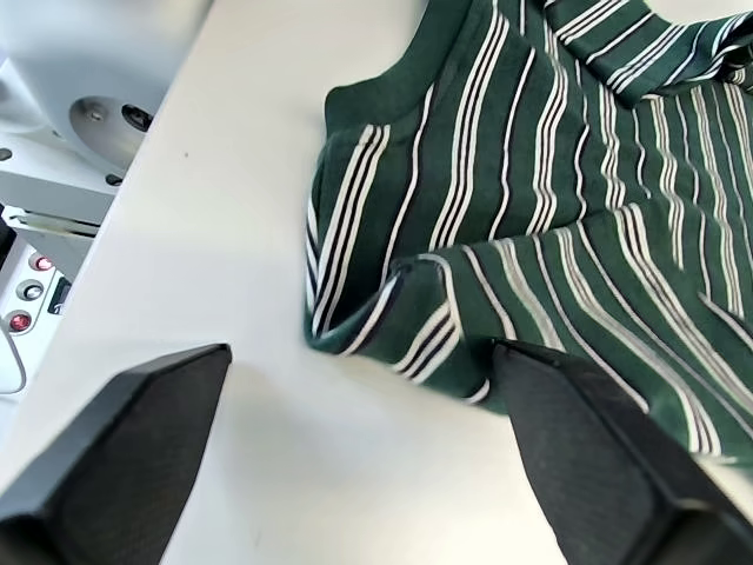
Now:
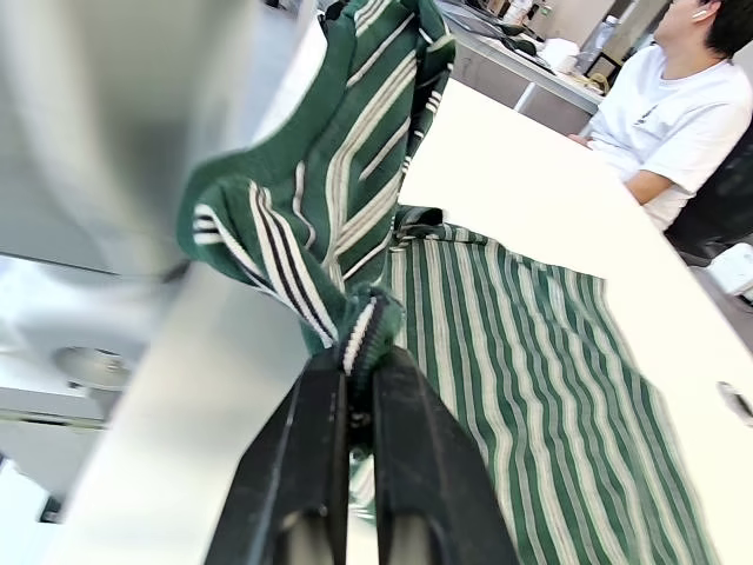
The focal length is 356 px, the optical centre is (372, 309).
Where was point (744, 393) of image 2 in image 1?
out of view
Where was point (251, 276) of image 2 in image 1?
moved
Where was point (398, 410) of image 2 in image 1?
on the gripper
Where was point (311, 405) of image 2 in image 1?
on the gripper
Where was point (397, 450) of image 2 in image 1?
on the gripper
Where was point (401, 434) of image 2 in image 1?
on the gripper
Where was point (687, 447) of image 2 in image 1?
out of view
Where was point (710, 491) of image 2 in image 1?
out of view
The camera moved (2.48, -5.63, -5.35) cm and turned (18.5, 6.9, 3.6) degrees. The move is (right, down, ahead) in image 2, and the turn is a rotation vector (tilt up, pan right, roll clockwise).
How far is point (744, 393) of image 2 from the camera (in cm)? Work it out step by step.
Match in image 1: out of view, so can't triangulate
Depth by eye ≈ 37.8 cm
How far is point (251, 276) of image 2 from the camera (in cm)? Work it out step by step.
Match in image 1: it moved, so can't triangulate
Depth by eye ≈ 9.4 cm
